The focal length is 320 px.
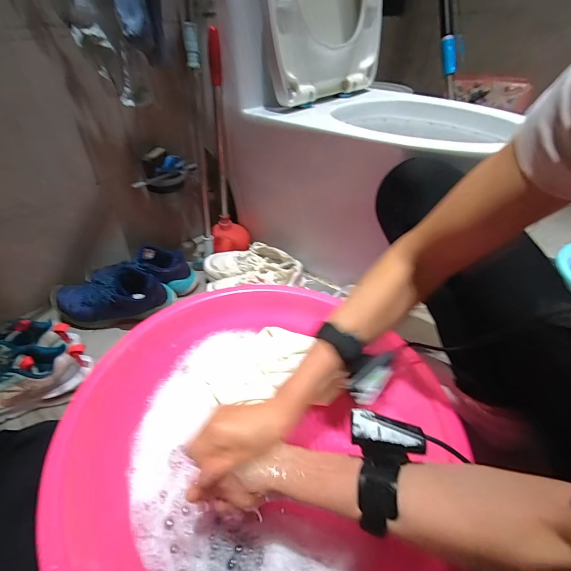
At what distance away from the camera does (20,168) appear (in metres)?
0.605

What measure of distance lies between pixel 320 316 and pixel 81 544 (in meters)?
0.445

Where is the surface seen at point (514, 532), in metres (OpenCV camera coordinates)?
(0.169, 0.184, 0.264)

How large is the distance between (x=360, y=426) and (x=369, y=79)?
0.844 m

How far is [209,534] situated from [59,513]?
0.181 metres

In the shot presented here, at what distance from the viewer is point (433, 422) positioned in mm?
450

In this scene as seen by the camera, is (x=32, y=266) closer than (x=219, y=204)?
Yes

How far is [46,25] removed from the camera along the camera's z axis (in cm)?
53.6

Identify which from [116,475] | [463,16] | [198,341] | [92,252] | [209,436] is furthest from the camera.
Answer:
[463,16]

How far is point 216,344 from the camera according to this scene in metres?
0.598

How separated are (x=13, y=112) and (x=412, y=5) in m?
1.449

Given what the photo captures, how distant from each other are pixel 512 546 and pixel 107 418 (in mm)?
471

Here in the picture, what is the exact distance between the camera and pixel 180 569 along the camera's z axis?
0.387 m

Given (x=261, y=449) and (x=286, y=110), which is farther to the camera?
(x=286, y=110)

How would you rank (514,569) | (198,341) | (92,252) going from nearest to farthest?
(514,569) < (198,341) < (92,252)

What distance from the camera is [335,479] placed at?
13.07 inches

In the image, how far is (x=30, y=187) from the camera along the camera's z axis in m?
0.629

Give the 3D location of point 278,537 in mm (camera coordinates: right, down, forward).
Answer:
(-12, 313, 417)

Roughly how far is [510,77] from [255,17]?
3.194ft

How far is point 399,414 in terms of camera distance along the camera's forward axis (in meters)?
0.467

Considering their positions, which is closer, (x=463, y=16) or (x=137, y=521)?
(x=137, y=521)

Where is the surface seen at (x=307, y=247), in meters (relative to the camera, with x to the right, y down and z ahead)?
(0.057, -0.112, 0.917)

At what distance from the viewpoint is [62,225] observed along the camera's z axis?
0.702 meters
